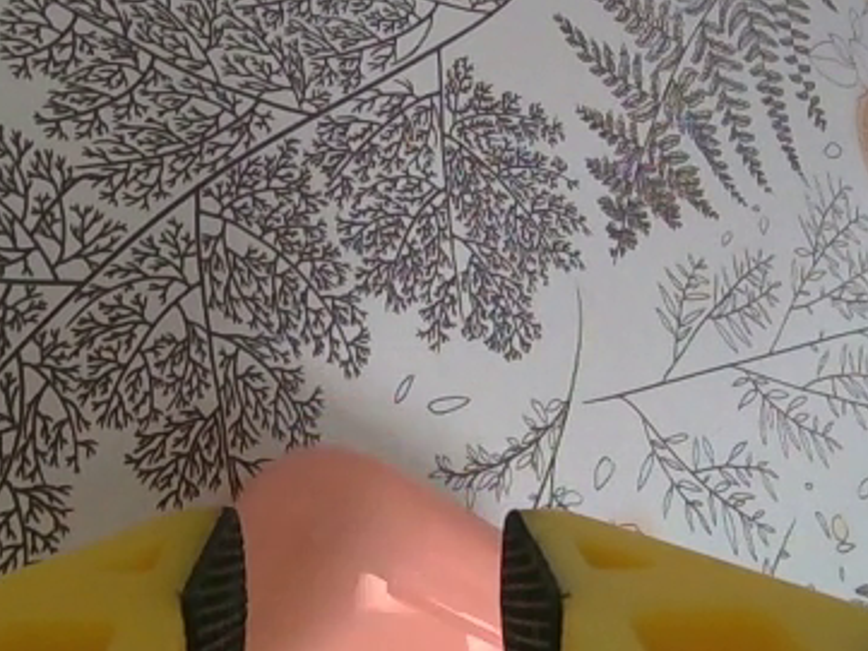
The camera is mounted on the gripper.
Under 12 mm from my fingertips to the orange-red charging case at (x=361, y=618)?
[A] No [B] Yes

[A] No

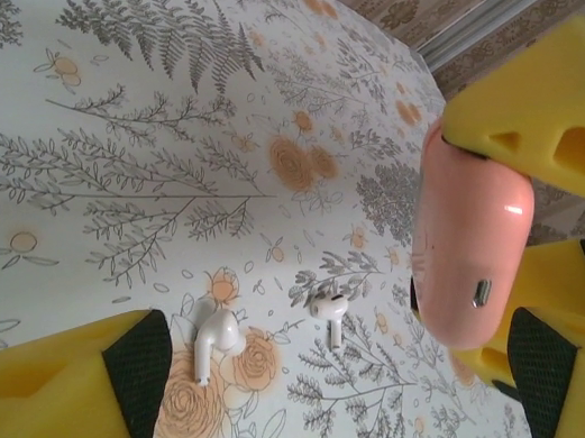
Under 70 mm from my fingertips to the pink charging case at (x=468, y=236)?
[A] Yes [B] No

[A] Yes

